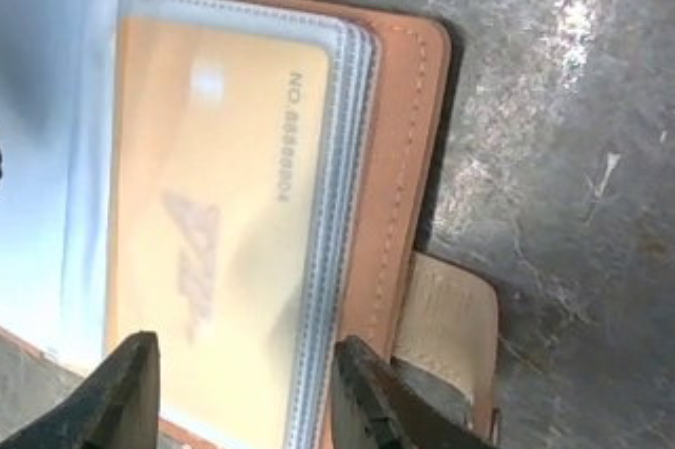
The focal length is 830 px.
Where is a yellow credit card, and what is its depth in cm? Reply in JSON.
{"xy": [218, 106], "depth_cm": 17.2}
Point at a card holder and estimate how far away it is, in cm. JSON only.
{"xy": [372, 184], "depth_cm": 15.5}
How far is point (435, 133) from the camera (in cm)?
14.7
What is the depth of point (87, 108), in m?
0.198
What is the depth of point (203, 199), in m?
0.179
